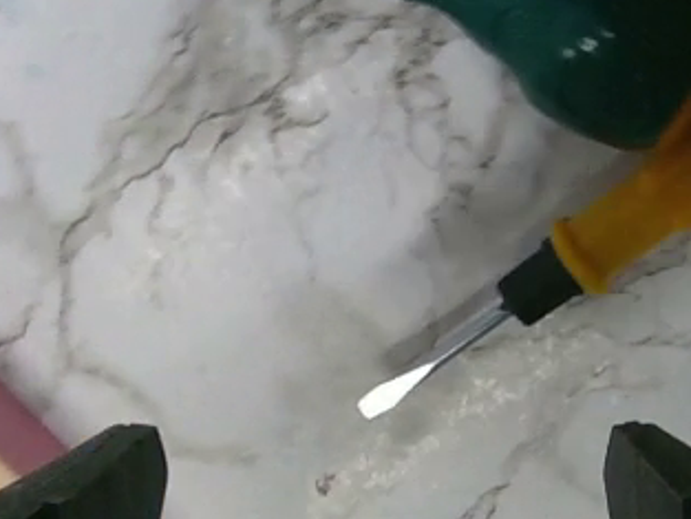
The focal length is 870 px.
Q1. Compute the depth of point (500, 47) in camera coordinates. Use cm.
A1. Estimated at 15.7 centimetres.

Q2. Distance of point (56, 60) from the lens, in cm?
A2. That's 21.5 centimetres.

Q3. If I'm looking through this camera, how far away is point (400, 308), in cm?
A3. 20.7 centimetres.

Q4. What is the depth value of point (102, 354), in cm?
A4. The depth is 23.6 centimetres.

